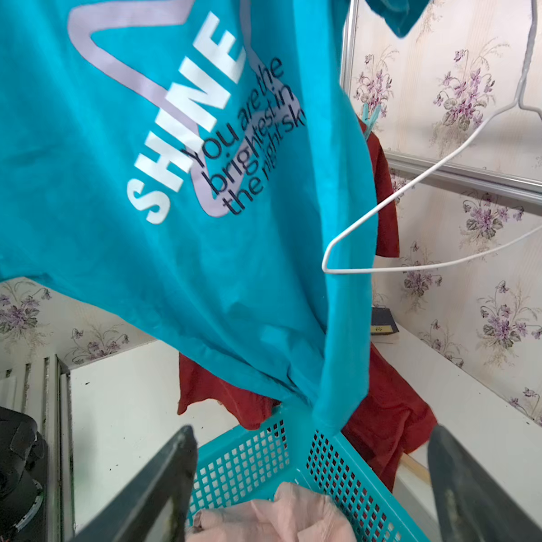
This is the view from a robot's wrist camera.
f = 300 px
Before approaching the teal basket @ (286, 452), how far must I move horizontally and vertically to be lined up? left by 3.8 centimeters / down by 35.3 centimeters
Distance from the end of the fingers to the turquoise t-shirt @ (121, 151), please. 19.8 centimeters
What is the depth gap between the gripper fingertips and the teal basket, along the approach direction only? 23.6 centimeters
